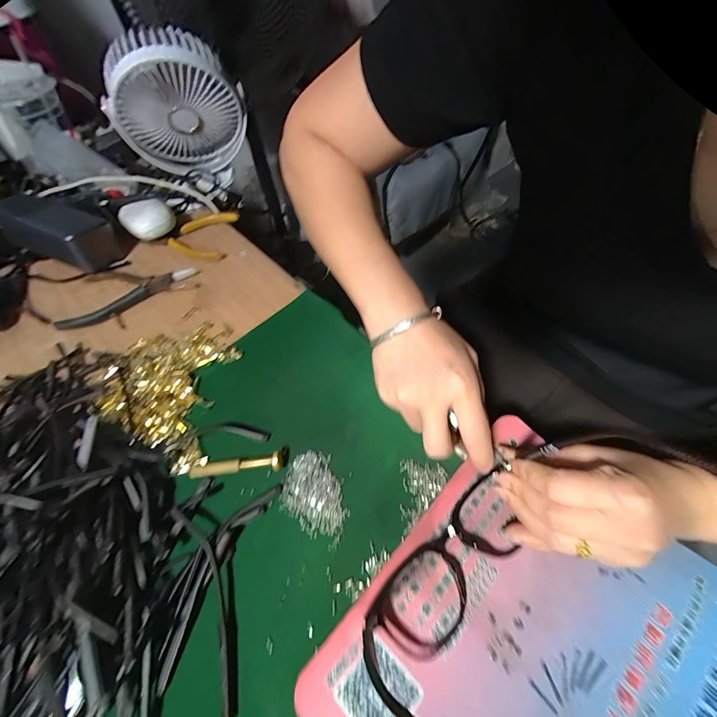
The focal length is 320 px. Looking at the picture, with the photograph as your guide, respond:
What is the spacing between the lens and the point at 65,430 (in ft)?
0.863

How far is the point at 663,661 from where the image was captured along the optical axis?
0.186 metres

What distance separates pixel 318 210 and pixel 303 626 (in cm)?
31.6

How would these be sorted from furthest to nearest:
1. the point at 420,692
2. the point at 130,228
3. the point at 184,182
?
the point at 184,182, the point at 130,228, the point at 420,692

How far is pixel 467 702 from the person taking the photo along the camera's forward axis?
0.603 feet

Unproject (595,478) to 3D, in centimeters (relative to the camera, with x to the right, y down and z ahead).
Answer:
(13.4, 6.8, 18.0)

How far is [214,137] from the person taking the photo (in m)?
0.465

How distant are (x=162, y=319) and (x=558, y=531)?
1.319 feet

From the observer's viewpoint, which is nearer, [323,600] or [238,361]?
[323,600]

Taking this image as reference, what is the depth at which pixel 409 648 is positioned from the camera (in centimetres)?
19.6

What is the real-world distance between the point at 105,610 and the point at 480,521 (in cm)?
25.4

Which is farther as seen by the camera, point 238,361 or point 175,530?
point 238,361

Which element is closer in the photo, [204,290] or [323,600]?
[323,600]

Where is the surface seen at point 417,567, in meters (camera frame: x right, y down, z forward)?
(0.041, 0.144, 0.219)

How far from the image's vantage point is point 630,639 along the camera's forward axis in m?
0.192

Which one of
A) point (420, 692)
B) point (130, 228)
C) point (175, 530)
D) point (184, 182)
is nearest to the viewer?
point (420, 692)

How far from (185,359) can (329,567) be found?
0.233 metres

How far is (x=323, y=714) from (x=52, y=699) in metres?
0.157

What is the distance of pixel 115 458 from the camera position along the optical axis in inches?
9.86

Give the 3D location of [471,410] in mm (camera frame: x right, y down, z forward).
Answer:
(74, 34, 207)

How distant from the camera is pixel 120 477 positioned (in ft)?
0.802

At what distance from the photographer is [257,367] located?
12.27 inches

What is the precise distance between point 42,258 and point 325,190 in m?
0.414
